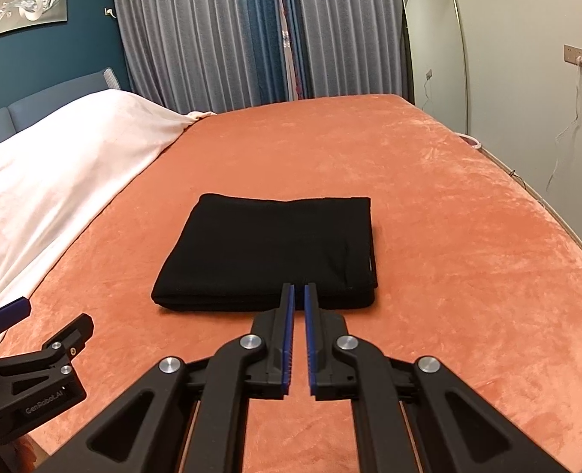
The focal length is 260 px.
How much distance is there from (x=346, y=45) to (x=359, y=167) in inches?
62.15

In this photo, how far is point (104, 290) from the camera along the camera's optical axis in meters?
0.384

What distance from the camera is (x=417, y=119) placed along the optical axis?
871mm

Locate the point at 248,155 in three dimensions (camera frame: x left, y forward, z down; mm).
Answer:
(131, 773, -245)

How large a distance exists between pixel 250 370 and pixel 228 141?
1.006m

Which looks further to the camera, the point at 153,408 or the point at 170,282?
the point at 170,282

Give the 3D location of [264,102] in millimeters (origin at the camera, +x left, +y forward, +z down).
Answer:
(213, 1878, -1047)

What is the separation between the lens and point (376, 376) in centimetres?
6.6

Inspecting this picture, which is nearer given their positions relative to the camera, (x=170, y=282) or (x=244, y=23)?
(x=170, y=282)

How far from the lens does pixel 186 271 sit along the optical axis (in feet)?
1.105

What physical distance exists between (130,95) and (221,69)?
1.058 metres

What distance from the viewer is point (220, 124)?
4.156ft

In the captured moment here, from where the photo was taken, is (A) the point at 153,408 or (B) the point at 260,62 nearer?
(A) the point at 153,408

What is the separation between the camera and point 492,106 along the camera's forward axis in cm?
127.7

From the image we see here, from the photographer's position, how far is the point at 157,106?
112.7 centimetres

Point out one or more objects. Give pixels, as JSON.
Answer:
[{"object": "mirror", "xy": [434, 59]}]

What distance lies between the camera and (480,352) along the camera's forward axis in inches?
8.22

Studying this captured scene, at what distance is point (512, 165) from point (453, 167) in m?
1.290
